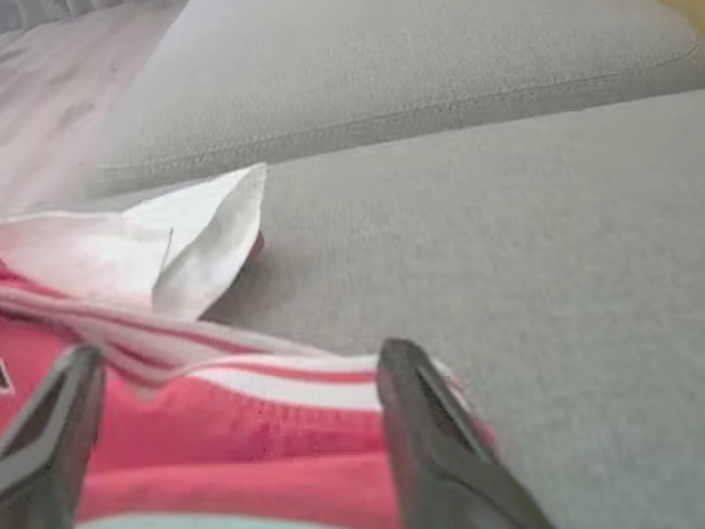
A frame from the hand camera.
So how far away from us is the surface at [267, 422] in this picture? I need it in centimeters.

Roughly 18.1 cm.

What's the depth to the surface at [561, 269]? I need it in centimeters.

That's 26.1 cm.

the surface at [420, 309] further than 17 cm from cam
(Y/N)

Y.

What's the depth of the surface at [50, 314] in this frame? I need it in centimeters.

It's roughly 20.3 cm from the lens.

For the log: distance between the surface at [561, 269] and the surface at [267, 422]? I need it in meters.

About 0.131 m.

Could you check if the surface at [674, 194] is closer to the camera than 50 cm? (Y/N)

Y.

